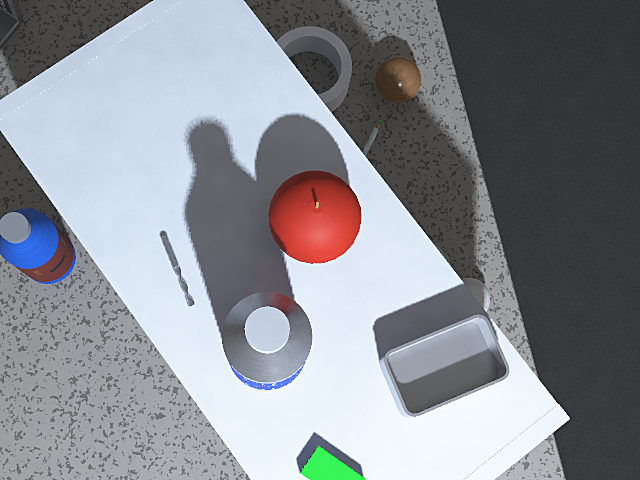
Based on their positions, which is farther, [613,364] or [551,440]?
[613,364]

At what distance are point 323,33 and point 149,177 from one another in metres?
0.440

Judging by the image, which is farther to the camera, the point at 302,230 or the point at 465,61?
the point at 465,61

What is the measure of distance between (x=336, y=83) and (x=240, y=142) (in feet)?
1.207

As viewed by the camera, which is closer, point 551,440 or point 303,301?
point 303,301

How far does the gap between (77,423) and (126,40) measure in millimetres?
486

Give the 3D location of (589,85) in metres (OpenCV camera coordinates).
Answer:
(0.595, -0.341, 2.178)

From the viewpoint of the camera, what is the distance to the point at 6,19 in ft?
3.986

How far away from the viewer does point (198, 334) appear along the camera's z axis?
0.805 metres

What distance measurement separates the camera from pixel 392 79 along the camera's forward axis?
1182 mm

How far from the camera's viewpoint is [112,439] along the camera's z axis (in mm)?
1130

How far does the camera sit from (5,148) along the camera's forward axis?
3.916ft

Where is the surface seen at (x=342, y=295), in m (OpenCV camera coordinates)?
(0.019, 0.046, 0.818)

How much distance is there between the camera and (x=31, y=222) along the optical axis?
1029mm

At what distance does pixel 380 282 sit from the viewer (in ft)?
2.697

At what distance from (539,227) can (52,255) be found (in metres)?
1.286

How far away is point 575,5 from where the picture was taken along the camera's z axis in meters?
2.216
